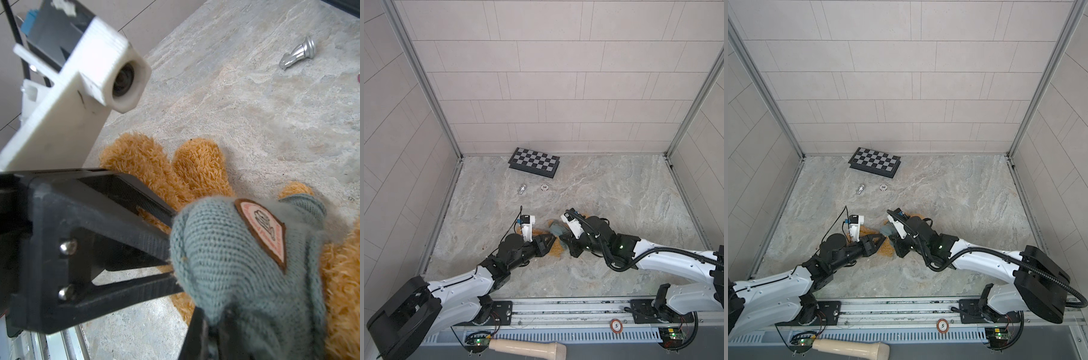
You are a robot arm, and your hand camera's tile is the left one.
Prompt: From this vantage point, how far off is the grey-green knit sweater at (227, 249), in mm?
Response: roughly 75 millimetres

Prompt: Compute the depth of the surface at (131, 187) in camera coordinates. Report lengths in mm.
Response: roughly 144 millimetres

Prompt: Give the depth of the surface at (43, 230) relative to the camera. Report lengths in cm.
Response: roughly 9.3 centimetres

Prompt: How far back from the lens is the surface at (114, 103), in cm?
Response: roughly 12.6 centimetres

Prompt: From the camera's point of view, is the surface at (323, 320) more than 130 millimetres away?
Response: no

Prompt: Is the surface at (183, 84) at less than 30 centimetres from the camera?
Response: no

